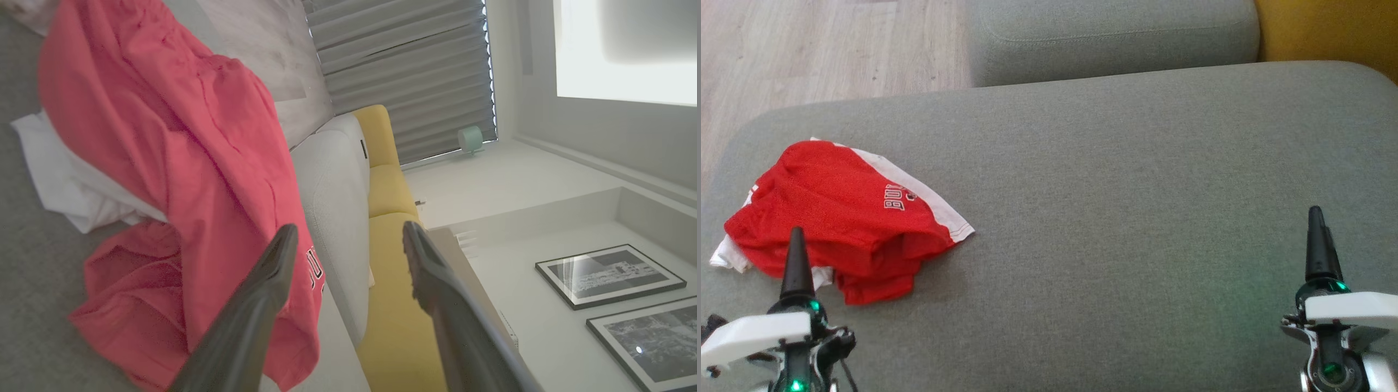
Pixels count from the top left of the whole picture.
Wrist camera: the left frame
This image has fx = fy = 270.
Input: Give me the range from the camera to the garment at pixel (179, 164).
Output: 121mm
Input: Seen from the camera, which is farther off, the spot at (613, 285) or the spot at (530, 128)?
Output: the spot at (530, 128)
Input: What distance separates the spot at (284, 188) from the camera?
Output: 171mm
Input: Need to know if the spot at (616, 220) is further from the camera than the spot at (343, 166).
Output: yes
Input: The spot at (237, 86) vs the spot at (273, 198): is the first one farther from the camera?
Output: yes
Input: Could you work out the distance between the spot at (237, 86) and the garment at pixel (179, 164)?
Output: 98mm
